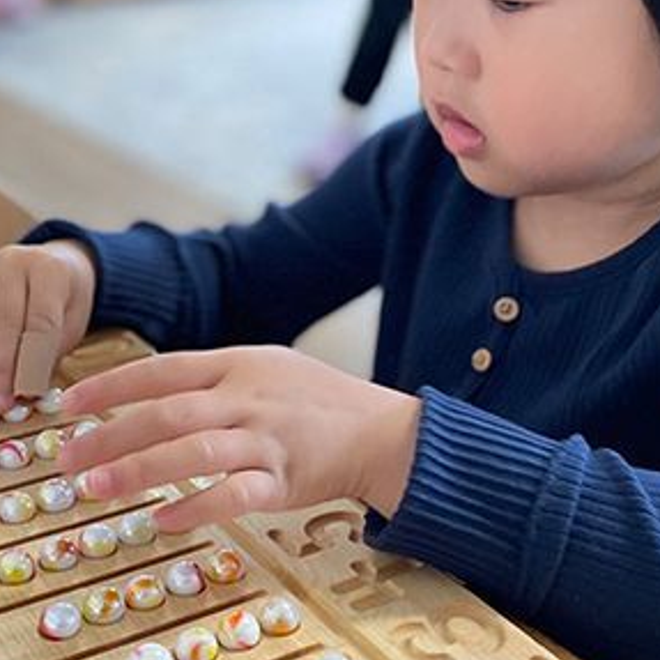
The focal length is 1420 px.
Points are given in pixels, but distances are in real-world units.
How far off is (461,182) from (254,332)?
19 cm

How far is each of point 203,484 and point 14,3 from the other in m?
3.92

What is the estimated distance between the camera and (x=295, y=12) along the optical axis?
4.66 metres

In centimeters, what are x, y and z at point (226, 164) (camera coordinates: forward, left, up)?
(328, 24, 38)

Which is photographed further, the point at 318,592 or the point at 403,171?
the point at 403,171

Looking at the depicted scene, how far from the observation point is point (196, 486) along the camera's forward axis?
671 mm

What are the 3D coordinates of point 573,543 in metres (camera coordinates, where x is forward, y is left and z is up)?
(0.60, -0.10, -0.09)

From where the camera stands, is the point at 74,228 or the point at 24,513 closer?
the point at 24,513

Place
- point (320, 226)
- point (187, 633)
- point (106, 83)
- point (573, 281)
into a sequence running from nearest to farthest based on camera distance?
point (187, 633) < point (573, 281) < point (320, 226) < point (106, 83)

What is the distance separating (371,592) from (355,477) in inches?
2.0

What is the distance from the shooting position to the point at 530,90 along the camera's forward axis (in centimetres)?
70

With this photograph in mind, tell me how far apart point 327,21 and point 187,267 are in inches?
148

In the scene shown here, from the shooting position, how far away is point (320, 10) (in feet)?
15.5

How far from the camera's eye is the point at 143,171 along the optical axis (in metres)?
3.19

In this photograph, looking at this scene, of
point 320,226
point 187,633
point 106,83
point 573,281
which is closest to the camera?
point 187,633

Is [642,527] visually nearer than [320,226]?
Yes

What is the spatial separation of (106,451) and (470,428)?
16 centimetres

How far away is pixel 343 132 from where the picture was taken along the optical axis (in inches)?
131

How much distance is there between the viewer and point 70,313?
0.85 meters

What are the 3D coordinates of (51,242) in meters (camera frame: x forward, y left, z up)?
(0.90, 0.18, 0.06)

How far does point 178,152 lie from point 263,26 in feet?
4.14

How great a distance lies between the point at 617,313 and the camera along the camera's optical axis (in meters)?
0.78

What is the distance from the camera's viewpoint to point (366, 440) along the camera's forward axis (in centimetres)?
62
